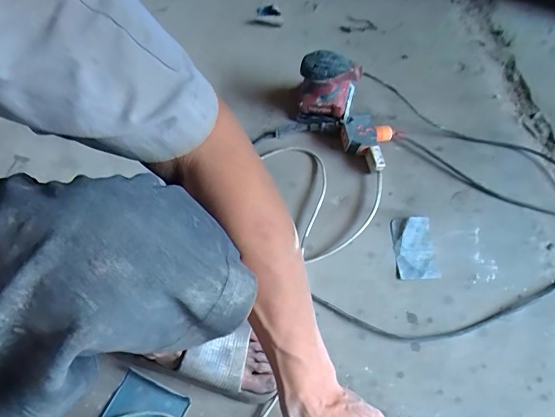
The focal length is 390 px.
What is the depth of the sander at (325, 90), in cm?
77.8
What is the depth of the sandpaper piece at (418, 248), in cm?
68.8
